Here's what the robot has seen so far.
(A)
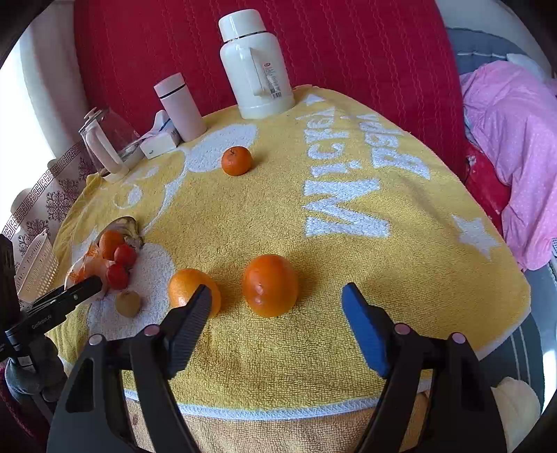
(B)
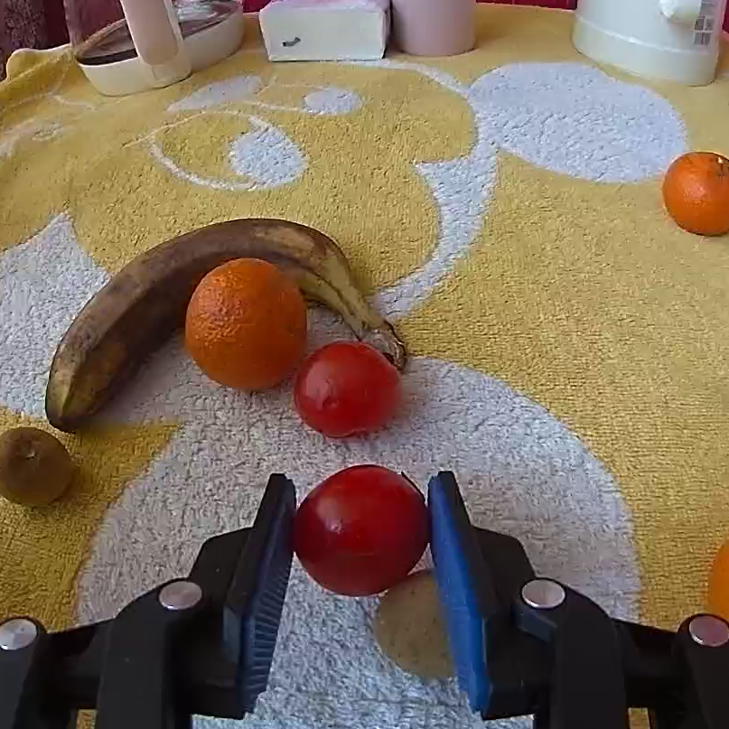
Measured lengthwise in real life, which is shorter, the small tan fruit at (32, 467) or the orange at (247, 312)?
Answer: the small tan fruit
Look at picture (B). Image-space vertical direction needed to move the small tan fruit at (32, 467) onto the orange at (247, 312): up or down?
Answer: up
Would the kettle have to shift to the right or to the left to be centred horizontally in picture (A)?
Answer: right
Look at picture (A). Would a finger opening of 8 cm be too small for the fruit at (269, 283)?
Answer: no
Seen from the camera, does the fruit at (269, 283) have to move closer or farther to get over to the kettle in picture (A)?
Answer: farther
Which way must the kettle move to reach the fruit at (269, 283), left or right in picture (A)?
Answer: right
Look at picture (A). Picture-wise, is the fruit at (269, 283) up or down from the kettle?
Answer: down
